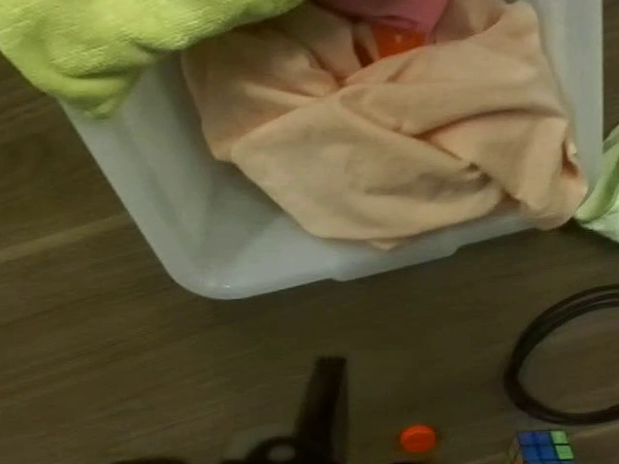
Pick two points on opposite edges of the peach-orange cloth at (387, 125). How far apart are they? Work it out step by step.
True size ≈ 19.5 cm
Edges: (233, 162), (556, 85)
Size in the image = √((556 - 233)² + (162 - 85)²) = 332 px
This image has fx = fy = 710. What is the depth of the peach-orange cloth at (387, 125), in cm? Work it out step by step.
Depth = focal length · true size / size in the image = 710 · 19.5 / 332 = 41.7 cm
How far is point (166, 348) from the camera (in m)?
0.621
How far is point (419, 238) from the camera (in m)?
0.435
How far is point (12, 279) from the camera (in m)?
0.543
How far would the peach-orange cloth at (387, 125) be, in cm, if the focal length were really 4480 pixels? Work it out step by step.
Depth = focal length · true size / size in the image = 4480 · 19.5 / 332 = 263.1 cm
